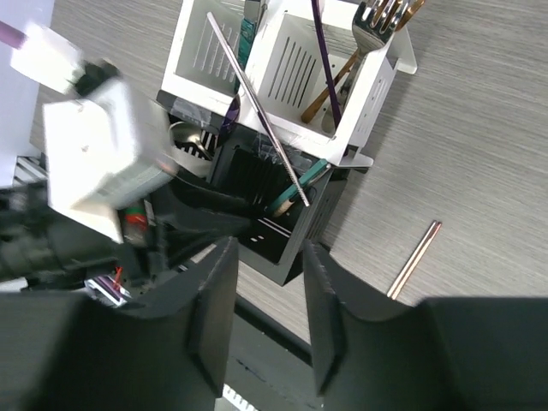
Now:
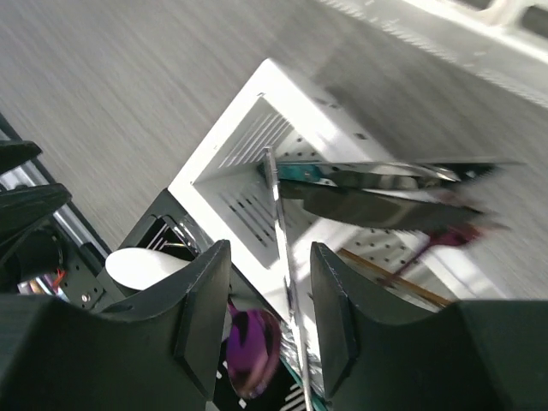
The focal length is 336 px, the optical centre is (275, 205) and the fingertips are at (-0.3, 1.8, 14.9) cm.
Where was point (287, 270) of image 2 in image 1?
[245, 88]
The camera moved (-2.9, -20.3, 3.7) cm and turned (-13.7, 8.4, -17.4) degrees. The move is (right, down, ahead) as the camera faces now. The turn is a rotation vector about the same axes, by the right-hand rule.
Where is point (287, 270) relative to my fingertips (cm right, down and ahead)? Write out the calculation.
Same point in image 1: (245, 88)
Lens distortion: small
Without the rotation = (245, 88) rotated by (13.7, -8.4, 17.4) degrees = (243, -27)
Disparity in y = -27 − 270 = -297 px
Pixels from centre = -27 − 205 = -232 px
Depth = (focal length × move down − pixels from centre × move ahead) / disparity = (336 × (-20.3) − (-232) × 3.7) / (-297) = (-6820.8 − (-858.4)) / (-297) = -5962.4 / (-297) = 20.1 cm
Right of the camera = (x − centre x) × depth / focal length = (287 − 275) × 20.1 / 336 = 0.7 cm
Down from the camera = (y − centre y) × depth / focal length = (270 − 205) × 20.1 / 336 = 3.9 cm
From the fingertips = (right, down, depth) − fingertips = (0.7, 3.9, 20.1) − (-0.3, 1.8, 14.9) = (1.0, 2.1, 5.2) cm
Would closing now pinch that exact spot? no
